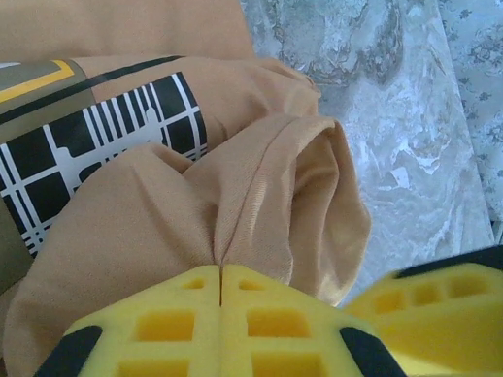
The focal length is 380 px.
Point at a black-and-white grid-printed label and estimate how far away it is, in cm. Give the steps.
Position in the image: (38, 169)
Opposite edges: (6, 206), (199, 109)
Size in pixels = √((199 - 6)² + (206 - 109)²) = 216 px
Actual size ≈ 7.4 cm
Distance = focal length · actual size / size in pixels = 380 · 7.4 / 216 = 13.0 cm
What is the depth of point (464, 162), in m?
0.464
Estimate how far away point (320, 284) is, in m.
0.145
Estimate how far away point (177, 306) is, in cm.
7.1
